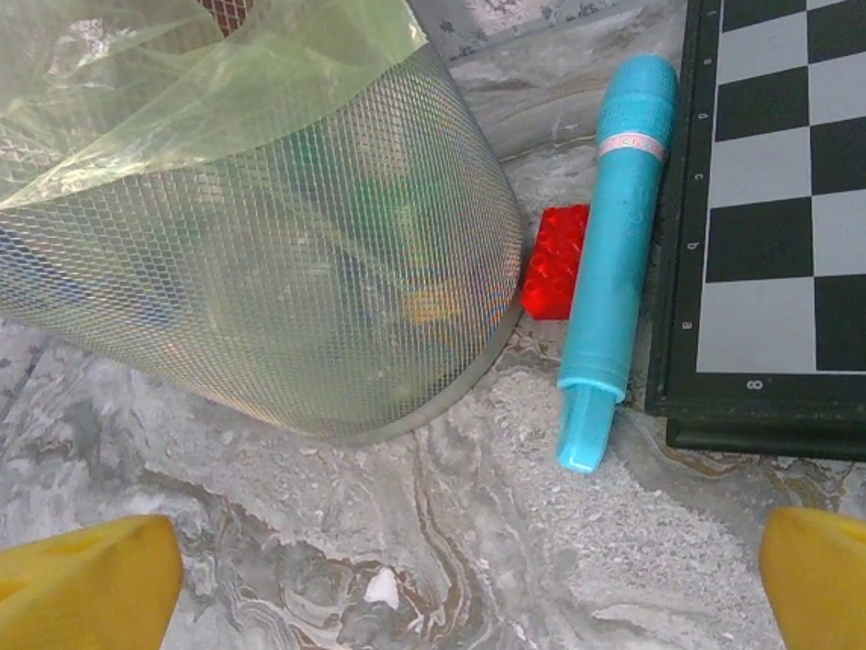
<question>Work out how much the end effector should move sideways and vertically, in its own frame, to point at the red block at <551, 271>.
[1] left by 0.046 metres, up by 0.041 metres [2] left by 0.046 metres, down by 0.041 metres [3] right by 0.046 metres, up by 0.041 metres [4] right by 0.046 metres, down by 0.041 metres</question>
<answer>4</answer>
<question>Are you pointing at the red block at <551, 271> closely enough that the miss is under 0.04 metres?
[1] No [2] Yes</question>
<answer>1</answer>
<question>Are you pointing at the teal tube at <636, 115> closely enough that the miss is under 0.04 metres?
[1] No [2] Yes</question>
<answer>1</answer>
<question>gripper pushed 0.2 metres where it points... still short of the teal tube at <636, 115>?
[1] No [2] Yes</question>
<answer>2</answer>
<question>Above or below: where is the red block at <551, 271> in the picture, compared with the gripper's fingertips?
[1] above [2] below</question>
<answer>1</answer>
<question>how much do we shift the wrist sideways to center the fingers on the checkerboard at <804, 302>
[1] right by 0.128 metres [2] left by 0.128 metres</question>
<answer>1</answer>
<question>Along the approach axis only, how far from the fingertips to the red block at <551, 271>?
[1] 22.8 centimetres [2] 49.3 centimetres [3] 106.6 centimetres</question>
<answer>1</answer>
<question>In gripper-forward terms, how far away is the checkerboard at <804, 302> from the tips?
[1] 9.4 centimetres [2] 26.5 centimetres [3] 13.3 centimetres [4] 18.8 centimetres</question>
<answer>3</answer>
